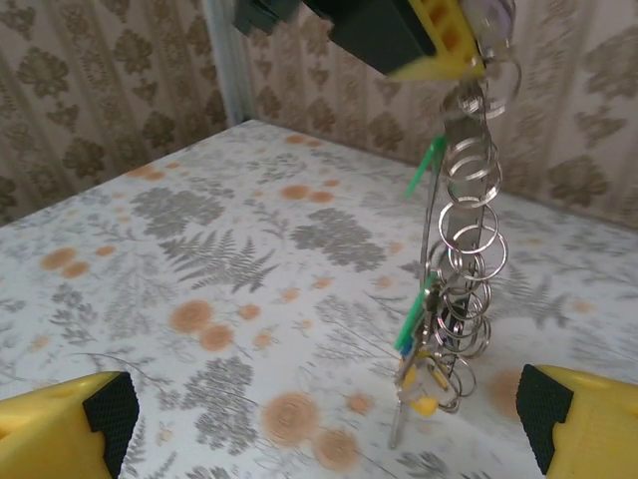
**Question:** So how far is point (403, 439) from point (347, 454)? I need it in cm. Tell me briefly.
**Answer:** Measured point to point, point (403, 439) and point (347, 454) are 4.1 centimeters apart.

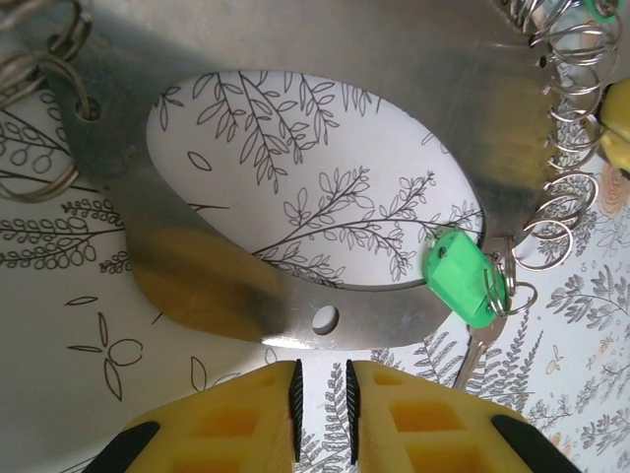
**Question:** So how far is point (315, 139) from point (224, 153)? I need it in cm. Tell me briefly.
**Answer:** Measured point to point, point (315, 139) and point (224, 153) are 2.3 centimeters apart.

